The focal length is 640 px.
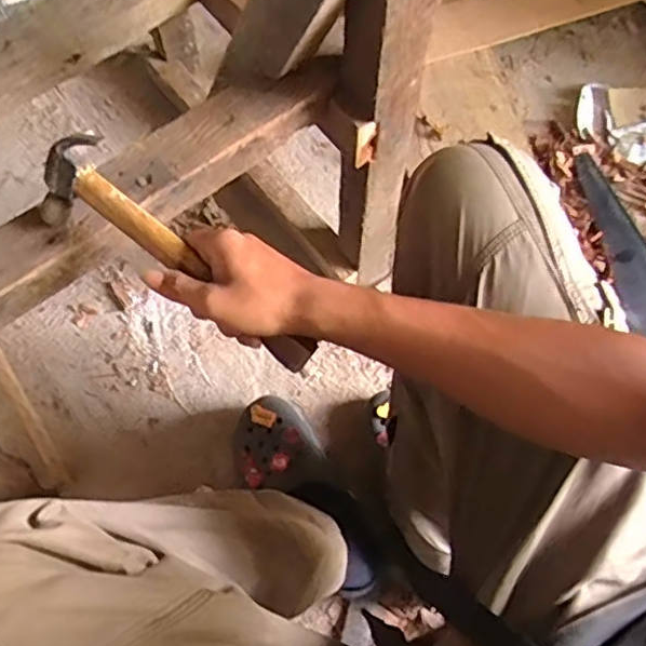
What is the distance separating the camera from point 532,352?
401mm

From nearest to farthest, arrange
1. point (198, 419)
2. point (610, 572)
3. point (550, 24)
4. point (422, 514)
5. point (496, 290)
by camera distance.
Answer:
point (610, 572) < point (496, 290) < point (422, 514) < point (198, 419) < point (550, 24)

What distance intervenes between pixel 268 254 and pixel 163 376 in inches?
17.76

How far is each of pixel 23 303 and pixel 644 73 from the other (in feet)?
3.25

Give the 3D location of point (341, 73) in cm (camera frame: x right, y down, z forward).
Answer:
(1.6, -21.3, 54.6)

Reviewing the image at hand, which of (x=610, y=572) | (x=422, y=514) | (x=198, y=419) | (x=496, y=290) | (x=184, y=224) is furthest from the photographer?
(x=184, y=224)

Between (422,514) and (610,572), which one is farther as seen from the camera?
(422,514)

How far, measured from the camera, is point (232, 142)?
0.55 meters

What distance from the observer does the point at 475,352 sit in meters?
0.41

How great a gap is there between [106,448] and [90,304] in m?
0.21

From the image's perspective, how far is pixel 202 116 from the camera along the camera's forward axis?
560mm

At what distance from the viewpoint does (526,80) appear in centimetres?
103.0

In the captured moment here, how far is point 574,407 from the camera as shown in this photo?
0.39 m

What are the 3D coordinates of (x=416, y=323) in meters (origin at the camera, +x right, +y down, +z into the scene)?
(0.062, 0.000, 0.426)

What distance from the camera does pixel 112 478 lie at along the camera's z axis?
0.82 meters

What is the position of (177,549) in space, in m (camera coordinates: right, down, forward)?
(-0.105, 0.164, 0.471)

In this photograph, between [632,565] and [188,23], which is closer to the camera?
[632,565]

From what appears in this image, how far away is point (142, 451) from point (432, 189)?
535mm

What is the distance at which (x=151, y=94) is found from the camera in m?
1.02

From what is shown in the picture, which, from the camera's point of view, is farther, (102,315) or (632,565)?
(102,315)

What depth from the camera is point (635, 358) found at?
38.9 cm

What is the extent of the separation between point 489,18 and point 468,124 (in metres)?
0.19

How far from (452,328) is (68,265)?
1.042 ft
